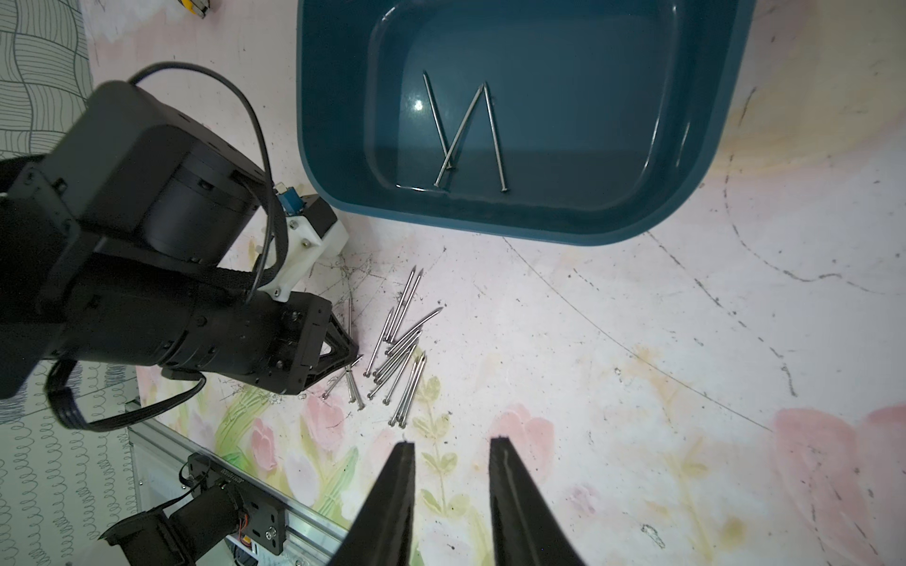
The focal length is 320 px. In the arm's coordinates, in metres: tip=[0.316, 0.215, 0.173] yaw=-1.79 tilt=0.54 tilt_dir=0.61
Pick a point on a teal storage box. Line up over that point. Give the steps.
Teal storage box: at (334, 98)
Where the gripper would land: (537, 326)
Error right in the picture ≈ -0.145 m
Error up in the picture ≈ 0.158 m
Picture right, in the arm's axes = (cos(yaw), sin(yaw)) = (cos(-1.79), sin(-1.79)) = (-0.217, -0.976)
Picture up, in the arm's axes = (-sin(yaw), cos(yaw)) = (0.976, -0.217)
Move = error right × picture right + error up × picture up = -0.145 × (-0.217, -0.976) + 0.158 × (0.976, -0.217) = (0.186, 0.107) m
New position = tip + move = (0.316, 0.215) + (0.186, 0.107) = (0.502, 0.322) m
Distance to move = √(0.186² + 0.107²) = 0.215 m
Already lined up (within 0.02 m)? 0.215 ≥ 0.02, so no
